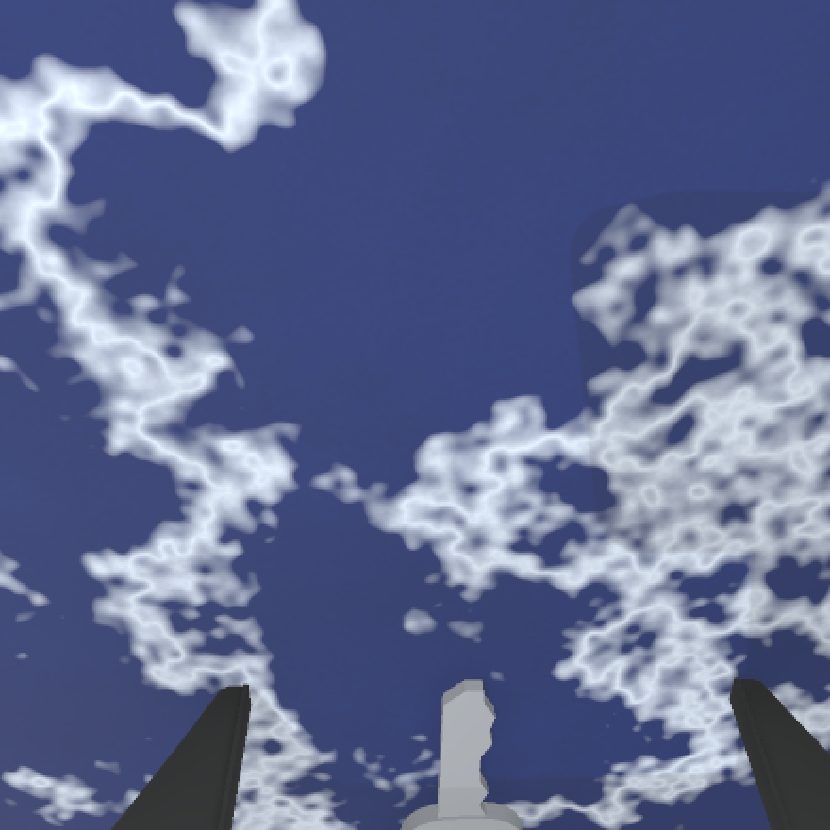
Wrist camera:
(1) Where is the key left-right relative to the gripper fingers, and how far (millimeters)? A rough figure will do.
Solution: 4 mm to the left.
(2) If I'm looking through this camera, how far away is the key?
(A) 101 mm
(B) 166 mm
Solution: B
